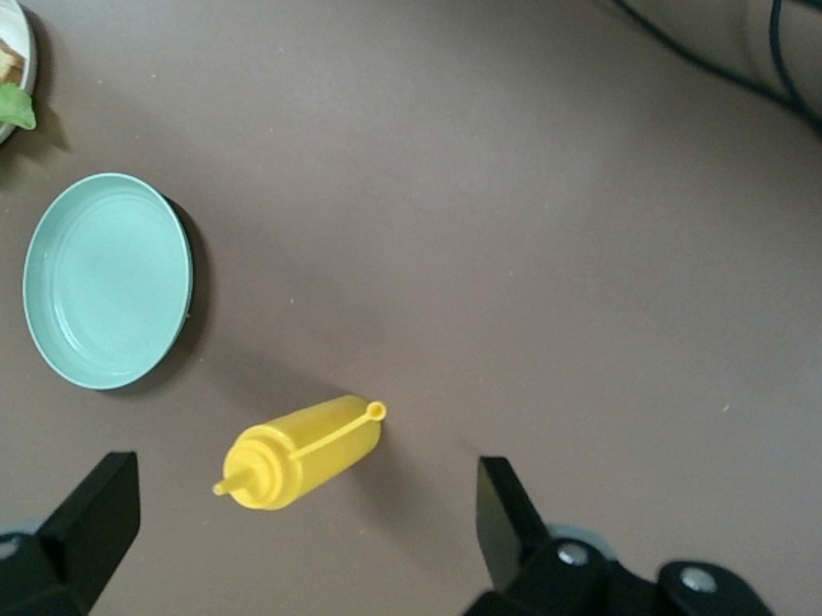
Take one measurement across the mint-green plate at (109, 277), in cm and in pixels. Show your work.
Real size ~ 19.7 cm
Edges: (94, 387), (121, 173)
Size in pixels = sqrt((121 - 94)**2 + (387 - 173)**2) = 216 px
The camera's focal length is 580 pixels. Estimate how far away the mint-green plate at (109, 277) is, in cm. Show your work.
Depth = focal length * real size / size in pixels = 580 * 19.7 / 216 = 52.9 cm
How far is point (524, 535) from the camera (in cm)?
11.3
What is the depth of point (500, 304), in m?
0.425
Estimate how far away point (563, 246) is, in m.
0.413
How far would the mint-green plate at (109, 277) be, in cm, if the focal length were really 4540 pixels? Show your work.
Depth = focal length * real size / size in pixels = 4540 * 19.7 / 216 = 414.1 cm
